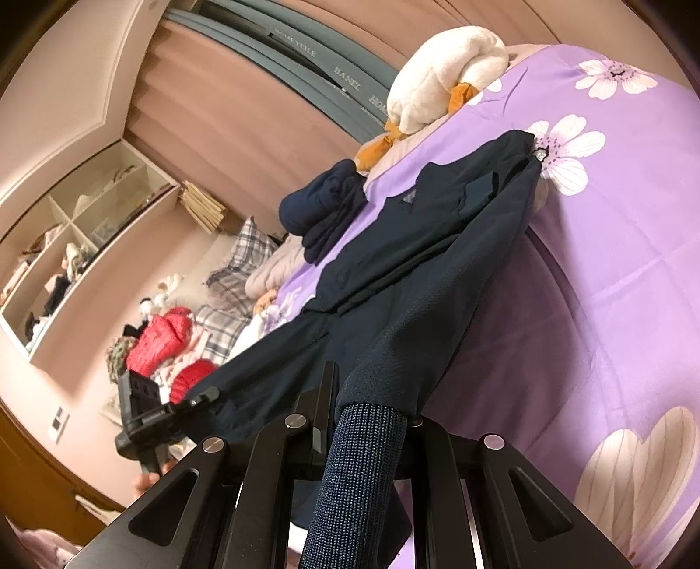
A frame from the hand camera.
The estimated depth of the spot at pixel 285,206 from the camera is 90.2 centimeters.
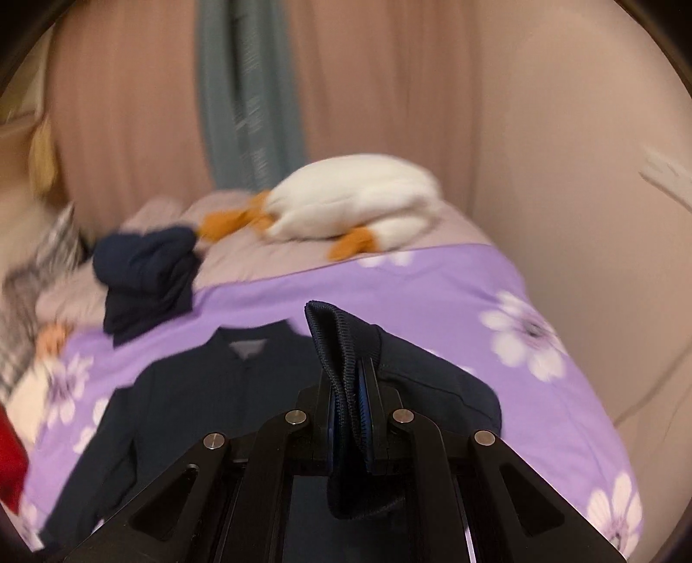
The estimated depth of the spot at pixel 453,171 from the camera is 119.8 centimeters.
